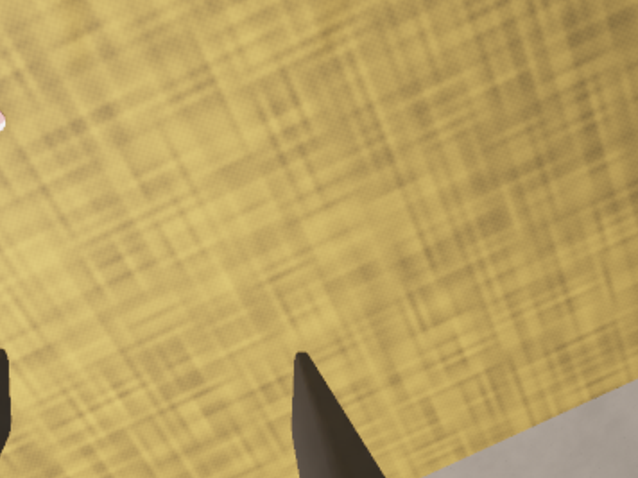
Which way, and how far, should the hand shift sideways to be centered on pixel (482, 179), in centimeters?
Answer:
Maybe 9.9 centimeters right.
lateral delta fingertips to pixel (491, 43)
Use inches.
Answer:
My estimate is 3.8 inches right.
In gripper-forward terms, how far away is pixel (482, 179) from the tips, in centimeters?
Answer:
Something like 12.4 centimeters.
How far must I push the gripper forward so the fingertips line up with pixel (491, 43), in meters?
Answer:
Around 0.115 meters forward.
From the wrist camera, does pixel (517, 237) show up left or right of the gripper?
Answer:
I'm going with right.
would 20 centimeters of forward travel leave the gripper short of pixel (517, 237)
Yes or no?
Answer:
no
